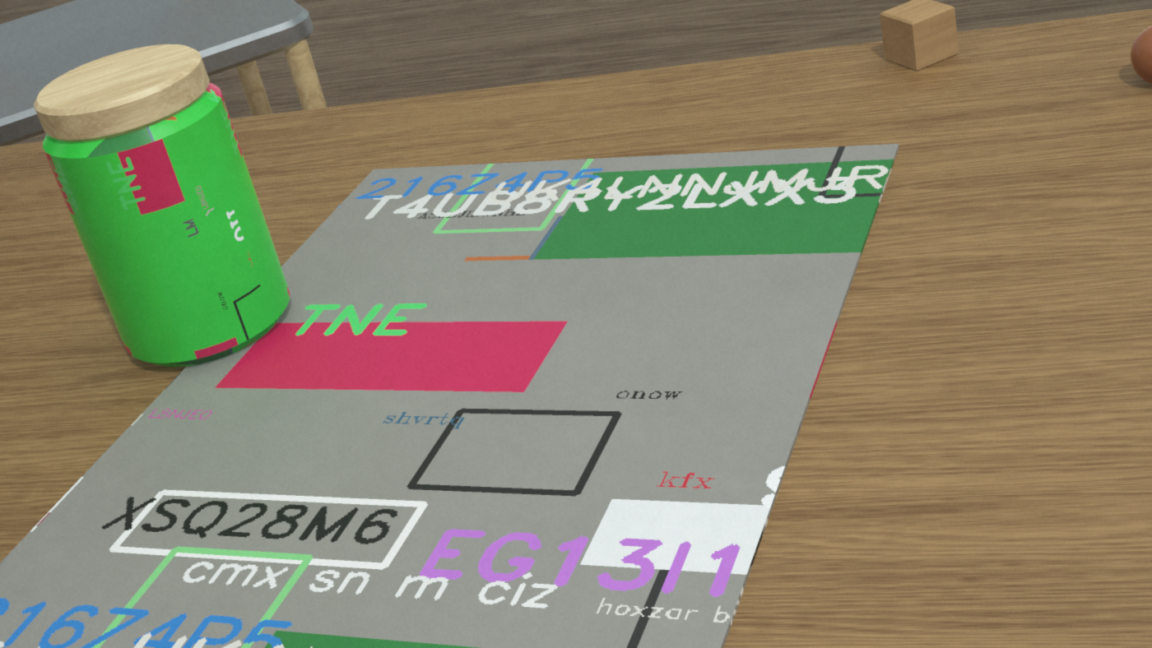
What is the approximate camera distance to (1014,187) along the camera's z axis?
678mm

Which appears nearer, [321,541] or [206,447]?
[321,541]

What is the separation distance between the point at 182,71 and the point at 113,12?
4.429 feet

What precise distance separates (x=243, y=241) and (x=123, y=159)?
6.7 cm

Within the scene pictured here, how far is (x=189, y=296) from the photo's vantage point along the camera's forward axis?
2.188 ft

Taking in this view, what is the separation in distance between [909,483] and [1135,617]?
0.094 meters

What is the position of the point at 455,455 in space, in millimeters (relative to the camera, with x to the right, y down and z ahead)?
(-46, 50, 582)

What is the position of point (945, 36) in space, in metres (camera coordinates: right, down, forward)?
(0.197, -0.153, 0.812)

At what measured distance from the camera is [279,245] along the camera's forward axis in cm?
78.9

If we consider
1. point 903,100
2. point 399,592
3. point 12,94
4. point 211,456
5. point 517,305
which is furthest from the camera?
point 12,94

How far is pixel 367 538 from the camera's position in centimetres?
54.7

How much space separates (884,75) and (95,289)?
1.413ft

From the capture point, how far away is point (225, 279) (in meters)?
0.672

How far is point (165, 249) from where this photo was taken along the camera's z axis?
2.149ft

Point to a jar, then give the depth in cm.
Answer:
(163, 204), 64.6 cm

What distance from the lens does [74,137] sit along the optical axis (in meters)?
0.635

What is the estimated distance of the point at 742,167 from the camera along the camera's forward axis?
75.1 cm

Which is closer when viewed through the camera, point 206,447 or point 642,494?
point 642,494
